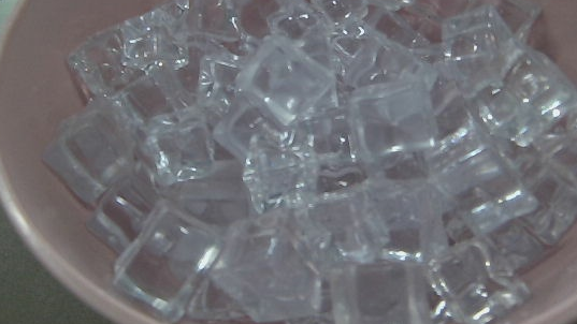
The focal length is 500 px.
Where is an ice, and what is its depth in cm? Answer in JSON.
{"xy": [378, 298], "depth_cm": 12.7}
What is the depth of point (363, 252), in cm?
13.6
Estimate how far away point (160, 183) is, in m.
0.161
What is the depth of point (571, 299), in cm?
9.6
